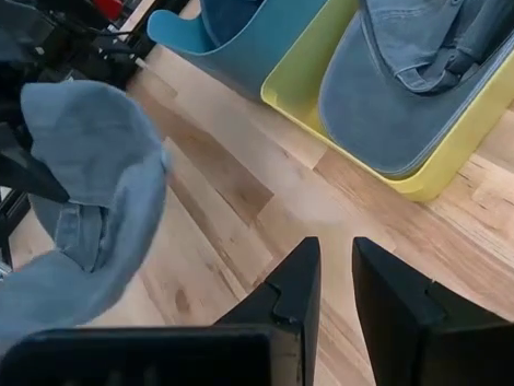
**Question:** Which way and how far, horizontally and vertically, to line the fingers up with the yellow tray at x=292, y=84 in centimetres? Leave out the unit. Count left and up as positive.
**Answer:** 2.6, 3.1

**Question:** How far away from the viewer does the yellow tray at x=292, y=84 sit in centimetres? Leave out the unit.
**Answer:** 35.9

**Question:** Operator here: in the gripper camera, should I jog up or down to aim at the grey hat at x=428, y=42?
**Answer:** up

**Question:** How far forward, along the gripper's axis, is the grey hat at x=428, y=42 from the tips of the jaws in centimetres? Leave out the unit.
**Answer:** 25.6

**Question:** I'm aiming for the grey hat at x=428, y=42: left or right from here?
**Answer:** right

